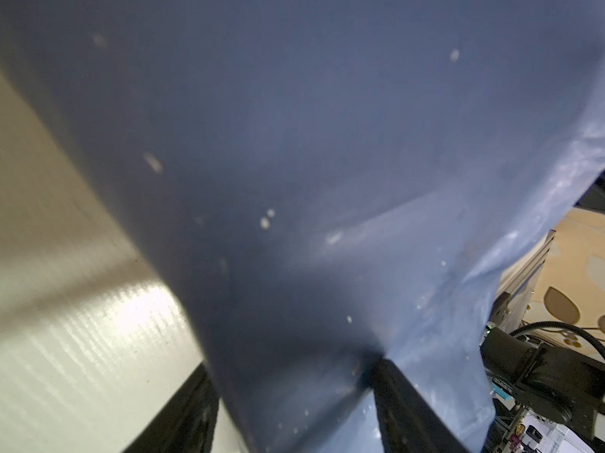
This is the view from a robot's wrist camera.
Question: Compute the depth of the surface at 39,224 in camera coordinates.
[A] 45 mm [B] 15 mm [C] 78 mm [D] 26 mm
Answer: C

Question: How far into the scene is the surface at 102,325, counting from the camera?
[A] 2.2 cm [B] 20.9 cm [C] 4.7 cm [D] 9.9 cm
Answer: D

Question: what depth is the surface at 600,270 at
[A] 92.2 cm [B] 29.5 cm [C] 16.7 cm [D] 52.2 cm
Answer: D

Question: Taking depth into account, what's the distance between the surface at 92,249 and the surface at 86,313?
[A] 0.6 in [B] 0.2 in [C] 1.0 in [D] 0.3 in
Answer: C

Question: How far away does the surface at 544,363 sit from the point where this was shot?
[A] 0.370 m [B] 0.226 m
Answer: A

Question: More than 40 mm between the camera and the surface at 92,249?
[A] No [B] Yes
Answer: B

